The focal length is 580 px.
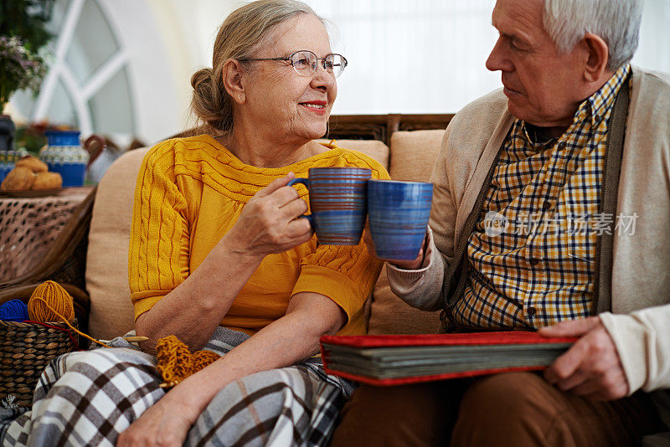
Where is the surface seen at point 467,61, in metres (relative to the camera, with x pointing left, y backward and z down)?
(-0.89, -3.93, -1.09)

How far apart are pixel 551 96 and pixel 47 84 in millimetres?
5117

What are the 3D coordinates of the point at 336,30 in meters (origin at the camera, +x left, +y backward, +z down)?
(0.00, -1.43, -0.47)

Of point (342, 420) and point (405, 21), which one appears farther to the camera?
point (405, 21)

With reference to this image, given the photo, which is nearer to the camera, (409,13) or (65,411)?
(65,411)

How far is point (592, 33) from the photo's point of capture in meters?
1.01

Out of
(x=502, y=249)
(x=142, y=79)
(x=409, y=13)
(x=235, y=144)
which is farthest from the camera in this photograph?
(x=142, y=79)

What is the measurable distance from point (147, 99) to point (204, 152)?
4024 millimetres

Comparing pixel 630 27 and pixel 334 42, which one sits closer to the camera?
pixel 630 27

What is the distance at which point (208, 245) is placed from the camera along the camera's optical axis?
128cm

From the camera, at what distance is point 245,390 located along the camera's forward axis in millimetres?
955

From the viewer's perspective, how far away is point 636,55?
361cm

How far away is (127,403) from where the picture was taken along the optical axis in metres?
0.98

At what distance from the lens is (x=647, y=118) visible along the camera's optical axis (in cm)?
103

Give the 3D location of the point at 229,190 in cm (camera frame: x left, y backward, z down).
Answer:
(24, -131, -7)

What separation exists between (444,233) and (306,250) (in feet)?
1.03

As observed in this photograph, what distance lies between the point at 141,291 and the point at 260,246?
0.35 metres

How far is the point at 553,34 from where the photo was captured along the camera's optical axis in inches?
40.1

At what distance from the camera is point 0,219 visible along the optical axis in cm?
179

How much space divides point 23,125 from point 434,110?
2.67 m

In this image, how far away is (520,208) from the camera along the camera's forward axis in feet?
3.72

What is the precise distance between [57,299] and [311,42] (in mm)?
866

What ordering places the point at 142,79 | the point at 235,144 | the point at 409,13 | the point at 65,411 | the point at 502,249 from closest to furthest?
the point at 65,411 < the point at 502,249 < the point at 235,144 < the point at 409,13 < the point at 142,79
